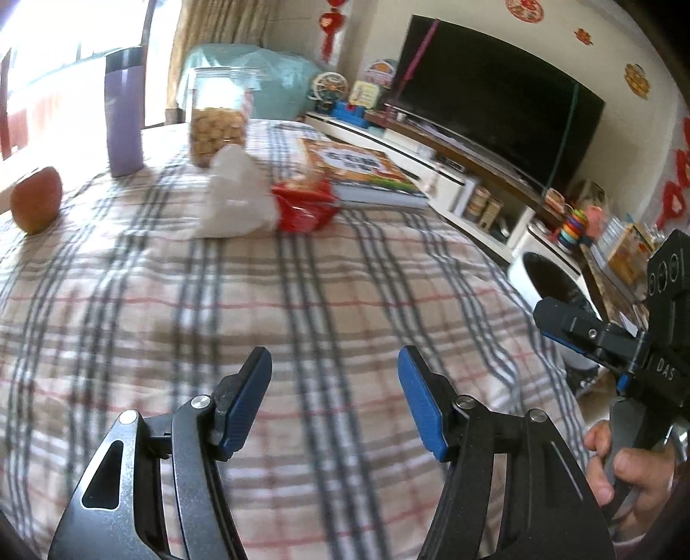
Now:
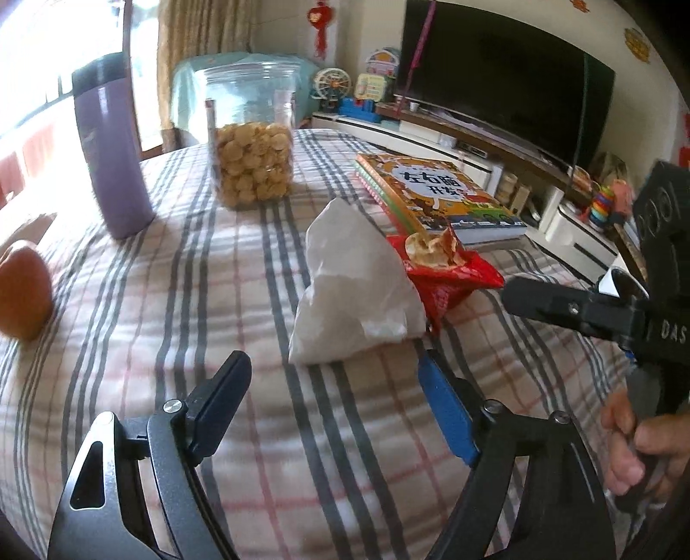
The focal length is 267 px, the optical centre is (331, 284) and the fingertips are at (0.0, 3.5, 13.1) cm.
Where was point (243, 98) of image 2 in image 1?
[218, 90]
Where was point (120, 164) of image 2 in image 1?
[128, 125]
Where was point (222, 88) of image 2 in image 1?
[204, 82]
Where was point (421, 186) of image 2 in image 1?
[337, 161]
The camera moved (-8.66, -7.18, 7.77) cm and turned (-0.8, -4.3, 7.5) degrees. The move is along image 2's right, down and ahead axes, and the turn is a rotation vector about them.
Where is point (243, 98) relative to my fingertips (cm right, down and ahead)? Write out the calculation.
Same point in image 1: (218, 90)
Lens distortion: too large to triangulate
Depth ~ 18.7 cm
Right of the camera ~ -8.0 cm
Down from the camera ~ -16.8 cm
From the fingertips = (right, down, depth) - fingertips = (-8.0, -16.8, 18.7) - (0.0, 3.5, 13.1) = (-8.0, -20.3, 5.6) cm
Would the fingertips close on that exact spot? no
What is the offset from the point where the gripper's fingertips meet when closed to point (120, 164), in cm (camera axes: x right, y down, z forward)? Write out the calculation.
Same point in image 1: (128, 125)
Lens distortion: too large to triangulate
Depth ~ 17.4 cm
Right of the camera ~ -20.1 cm
Down from the camera ~ -11.4 cm
From the fingertips = (right, down, depth) - fingertips = (-20.1, -11.4, 17.4) - (0.0, 3.5, 13.1) = (-20.1, -14.9, 4.3) cm
Would the fingertips close on that exact spot? no
